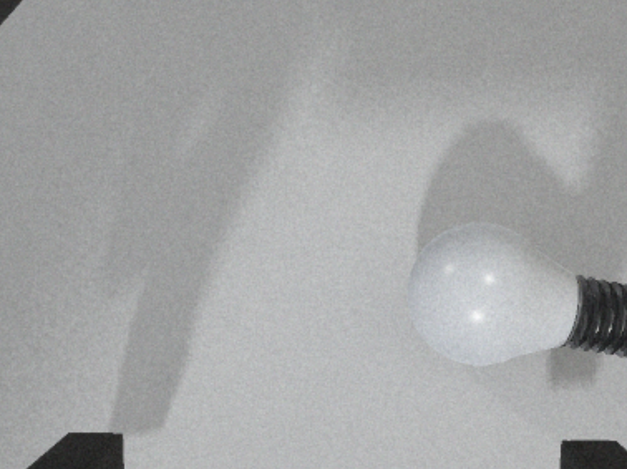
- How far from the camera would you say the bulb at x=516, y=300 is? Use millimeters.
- 150 millimeters.
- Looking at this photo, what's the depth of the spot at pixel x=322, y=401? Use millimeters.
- 167 millimeters.
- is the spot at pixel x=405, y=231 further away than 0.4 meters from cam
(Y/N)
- N.
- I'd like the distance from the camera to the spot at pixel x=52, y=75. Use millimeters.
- 205 millimeters.
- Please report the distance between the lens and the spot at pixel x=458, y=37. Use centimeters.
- 22.1 centimeters.
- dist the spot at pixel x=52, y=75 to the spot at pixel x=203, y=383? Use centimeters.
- 9.7 centimeters.
